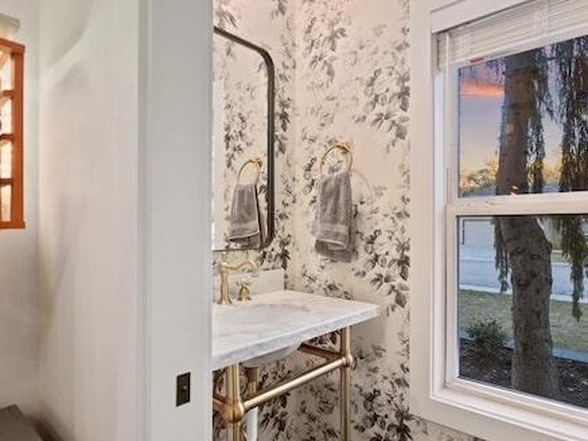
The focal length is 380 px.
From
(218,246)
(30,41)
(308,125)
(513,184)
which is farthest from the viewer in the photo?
(308,125)

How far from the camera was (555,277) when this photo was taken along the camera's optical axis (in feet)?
4.17

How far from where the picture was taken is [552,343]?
1.28 metres

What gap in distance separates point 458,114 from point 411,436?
131 cm

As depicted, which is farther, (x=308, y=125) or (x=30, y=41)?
(x=308, y=125)

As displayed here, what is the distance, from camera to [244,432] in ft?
4.58

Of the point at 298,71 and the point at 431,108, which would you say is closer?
the point at 431,108

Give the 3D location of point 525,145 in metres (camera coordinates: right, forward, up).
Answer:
(0.84, 1.35, 0.27)

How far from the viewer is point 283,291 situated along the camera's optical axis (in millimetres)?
1851

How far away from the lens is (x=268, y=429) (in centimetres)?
172

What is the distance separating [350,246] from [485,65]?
2.90 feet

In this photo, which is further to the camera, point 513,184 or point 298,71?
point 298,71

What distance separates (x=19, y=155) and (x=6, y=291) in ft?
1.19

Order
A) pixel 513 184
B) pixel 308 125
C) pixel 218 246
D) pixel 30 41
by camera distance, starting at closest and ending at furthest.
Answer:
pixel 30 41, pixel 513 184, pixel 218 246, pixel 308 125

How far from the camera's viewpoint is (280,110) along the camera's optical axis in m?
1.89

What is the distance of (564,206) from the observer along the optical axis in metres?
1.22

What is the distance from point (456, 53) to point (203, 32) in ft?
3.62

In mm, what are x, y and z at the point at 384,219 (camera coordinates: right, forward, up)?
(391, 1614, -1)

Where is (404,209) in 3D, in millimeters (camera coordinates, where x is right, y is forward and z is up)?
(459, 1548, 44)

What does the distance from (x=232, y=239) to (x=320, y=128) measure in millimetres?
690

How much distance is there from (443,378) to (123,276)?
1302mm

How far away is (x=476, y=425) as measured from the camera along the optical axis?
1.28 meters

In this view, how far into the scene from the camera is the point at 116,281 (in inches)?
28.0
